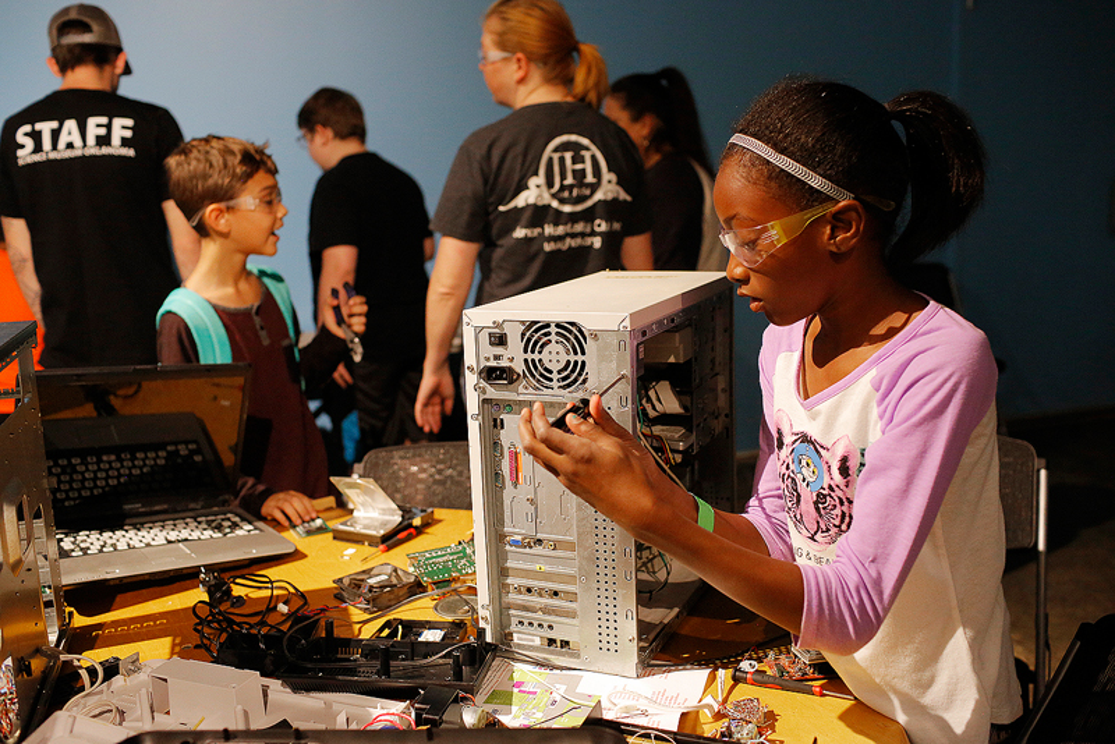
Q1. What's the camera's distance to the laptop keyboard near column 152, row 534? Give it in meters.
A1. 1.83 m

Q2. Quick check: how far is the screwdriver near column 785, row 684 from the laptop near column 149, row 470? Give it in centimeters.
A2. 99 cm

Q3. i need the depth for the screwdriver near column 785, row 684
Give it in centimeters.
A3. 143 cm

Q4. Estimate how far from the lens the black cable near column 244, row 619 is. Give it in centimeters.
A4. 163 cm

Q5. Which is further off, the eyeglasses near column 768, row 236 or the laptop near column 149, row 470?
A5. the laptop

